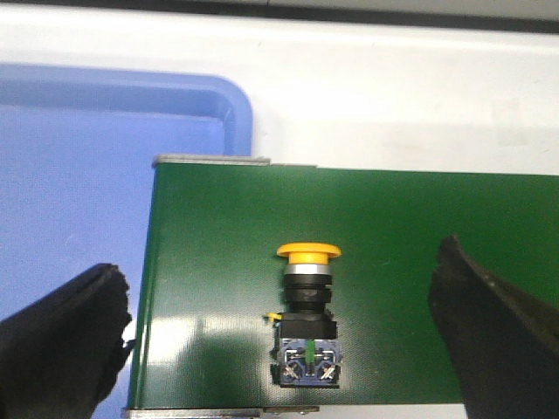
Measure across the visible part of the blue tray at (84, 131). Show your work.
Real size ≈ 15.5 cm
Opposite edges: (126, 72), (126, 275)
Size in the image = 275 − 72 = 203 px
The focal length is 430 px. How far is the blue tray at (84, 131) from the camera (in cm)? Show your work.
Distance = focal length × real size ÷ size in the image = 430 × 15.5 ÷ 203 = 32.8 cm
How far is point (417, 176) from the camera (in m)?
0.293
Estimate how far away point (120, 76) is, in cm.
33.2
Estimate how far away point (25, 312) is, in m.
0.073
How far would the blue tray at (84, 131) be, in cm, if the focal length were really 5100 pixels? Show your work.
Distance = focal length × real size ÷ size in the image = 5100 × 15.5 ÷ 203 = 389.4 cm
